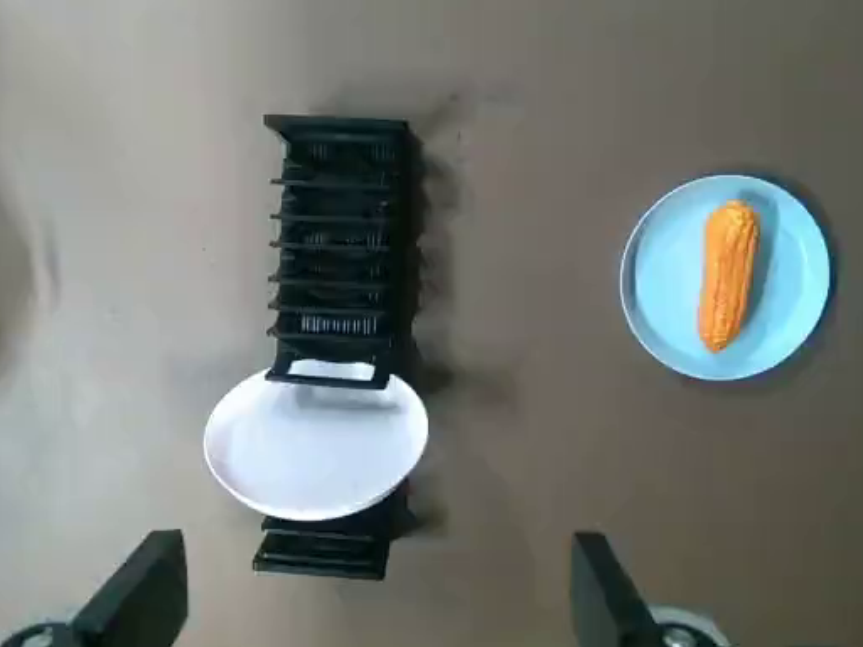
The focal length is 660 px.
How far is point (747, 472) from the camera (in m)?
0.62
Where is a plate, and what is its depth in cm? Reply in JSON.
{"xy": [659, 315], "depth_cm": 60.6}
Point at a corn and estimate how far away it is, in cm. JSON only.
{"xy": [723, 272], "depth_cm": 56.0}
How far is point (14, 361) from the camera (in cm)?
66.0
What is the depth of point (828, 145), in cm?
58.2
